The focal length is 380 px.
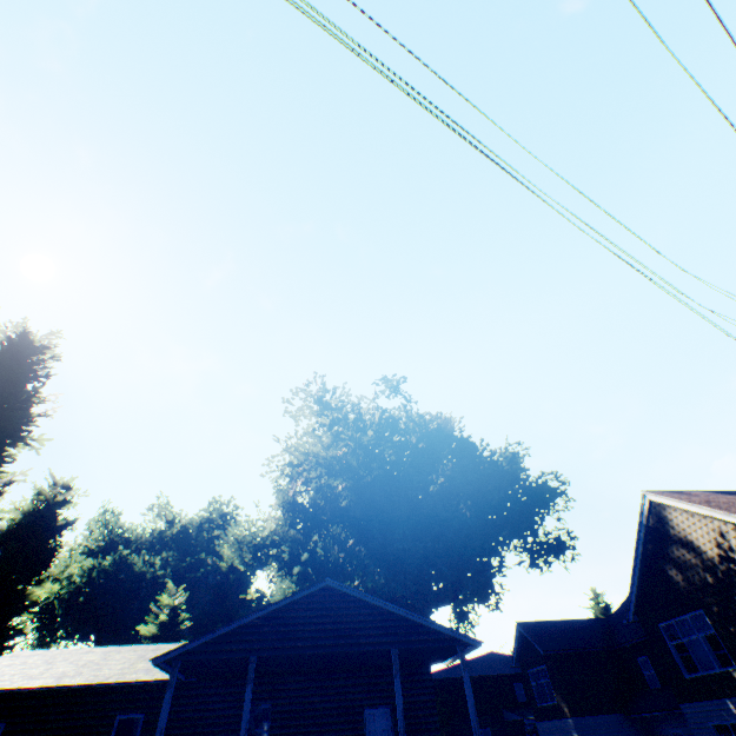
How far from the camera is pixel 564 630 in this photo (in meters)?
28.7

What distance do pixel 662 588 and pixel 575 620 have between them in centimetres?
1558

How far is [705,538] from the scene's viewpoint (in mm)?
16367

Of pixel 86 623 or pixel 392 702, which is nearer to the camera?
pixel 392 702

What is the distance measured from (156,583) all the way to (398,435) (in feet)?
137

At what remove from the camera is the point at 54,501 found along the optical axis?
39.2 m

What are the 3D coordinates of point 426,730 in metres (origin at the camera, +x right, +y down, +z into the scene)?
(2.50, 15.43, 15.83)

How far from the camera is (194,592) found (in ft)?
182

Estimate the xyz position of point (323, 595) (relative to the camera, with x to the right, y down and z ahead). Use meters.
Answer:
(-1.72, 8.88, 14.54)

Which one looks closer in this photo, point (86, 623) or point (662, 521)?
point (662, 521)

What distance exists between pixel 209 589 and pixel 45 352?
5114 centimetres

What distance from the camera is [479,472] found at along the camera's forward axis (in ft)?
120

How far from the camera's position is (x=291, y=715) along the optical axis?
15.6 m

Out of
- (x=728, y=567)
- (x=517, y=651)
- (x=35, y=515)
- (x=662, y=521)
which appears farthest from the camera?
(x=35, y=515)

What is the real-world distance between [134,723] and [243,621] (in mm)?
17261

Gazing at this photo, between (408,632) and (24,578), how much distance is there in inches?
1627

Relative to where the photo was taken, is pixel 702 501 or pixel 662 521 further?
pixel 662 521

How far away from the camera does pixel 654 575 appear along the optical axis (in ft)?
61.4

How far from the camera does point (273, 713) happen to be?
15.6 metres

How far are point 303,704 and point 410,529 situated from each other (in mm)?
22324

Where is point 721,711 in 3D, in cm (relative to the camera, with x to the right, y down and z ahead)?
(1457, 1425, 1540)

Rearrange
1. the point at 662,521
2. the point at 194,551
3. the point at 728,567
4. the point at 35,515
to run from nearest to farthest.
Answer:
1. the point at 728,567
2. the point at 662,521
3. the point at 35,515
4. the point at 194,551

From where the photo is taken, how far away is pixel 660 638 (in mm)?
18235
